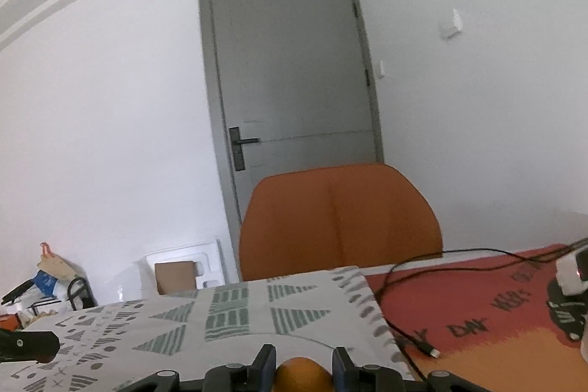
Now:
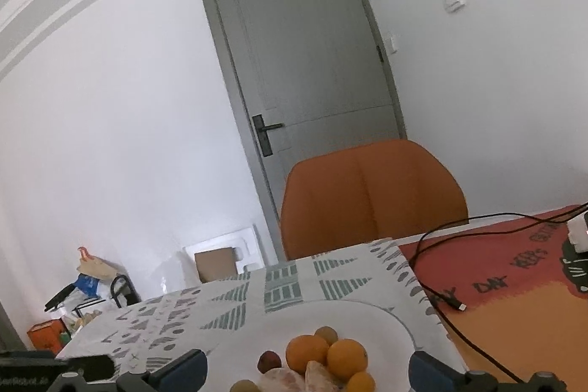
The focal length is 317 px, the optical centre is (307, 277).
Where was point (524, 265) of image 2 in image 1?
[506, 307]
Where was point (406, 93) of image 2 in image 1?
[389, 120]
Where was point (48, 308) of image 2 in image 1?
[4, 302]
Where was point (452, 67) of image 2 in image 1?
[440, 95]
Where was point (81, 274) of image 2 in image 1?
[41, 271]
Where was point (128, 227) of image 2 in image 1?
[92, 229]
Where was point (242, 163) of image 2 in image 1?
[213, 175]
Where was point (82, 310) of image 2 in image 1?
[39, 309]
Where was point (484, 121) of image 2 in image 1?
[467, 153]
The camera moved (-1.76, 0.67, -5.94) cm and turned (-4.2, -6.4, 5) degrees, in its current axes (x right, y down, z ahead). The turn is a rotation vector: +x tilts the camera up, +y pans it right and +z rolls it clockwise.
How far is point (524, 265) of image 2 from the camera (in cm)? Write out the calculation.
In image 1: (506, 307)
Lens distortion: too large to triangulate
Depth ~ 37.9 cm
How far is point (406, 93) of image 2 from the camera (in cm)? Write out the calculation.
In image 1: (389, 120)
Lens distortion: too large to triangulate
Depth ~ 139.5 cm
